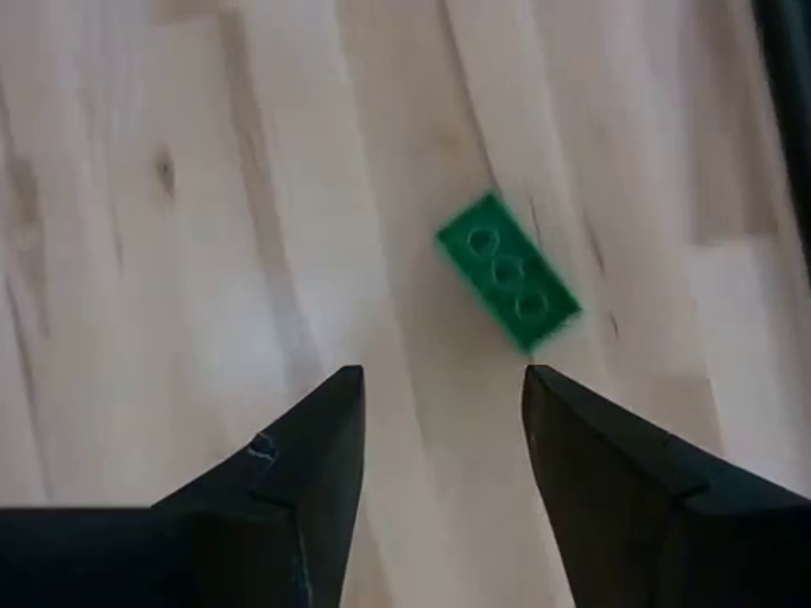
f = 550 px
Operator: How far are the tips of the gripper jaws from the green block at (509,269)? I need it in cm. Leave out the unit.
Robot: 12.8
